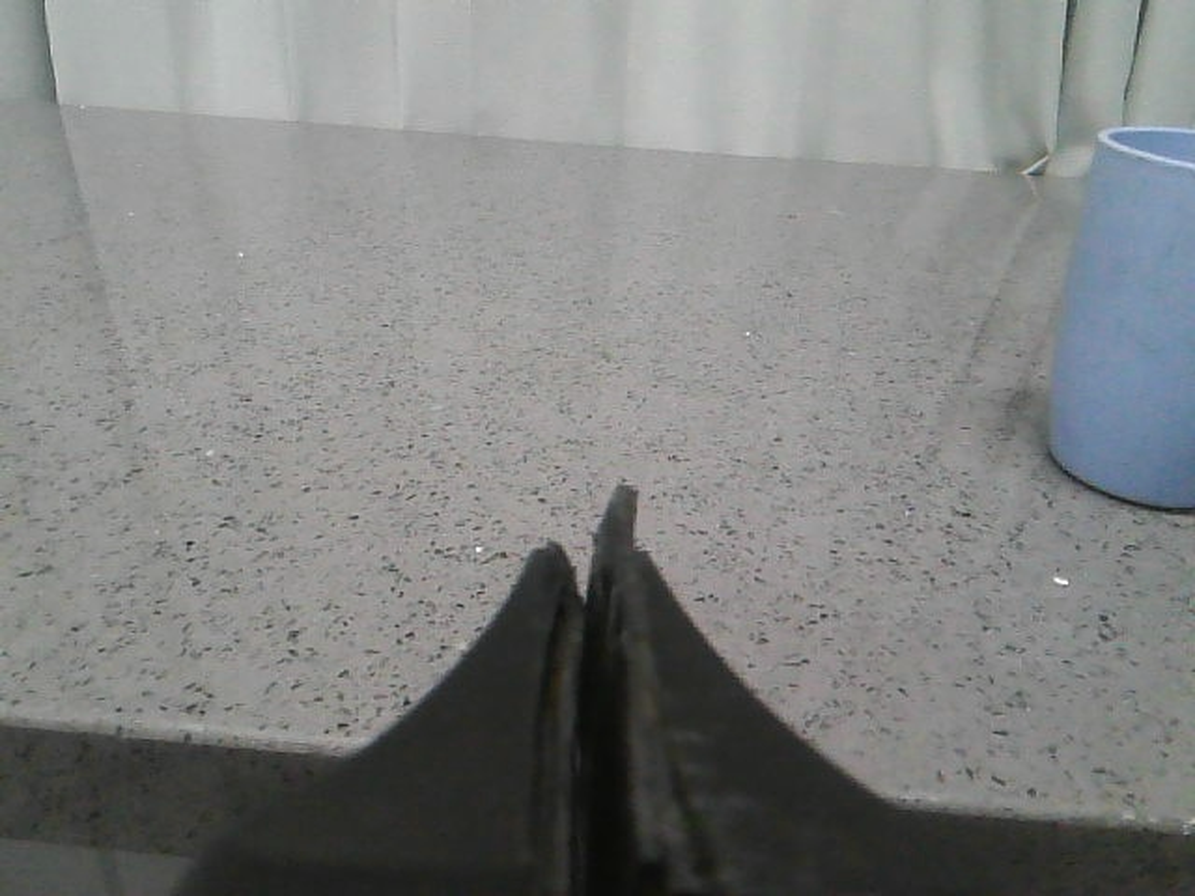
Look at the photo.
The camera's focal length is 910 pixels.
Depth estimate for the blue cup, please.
Roughly 11.1 inches
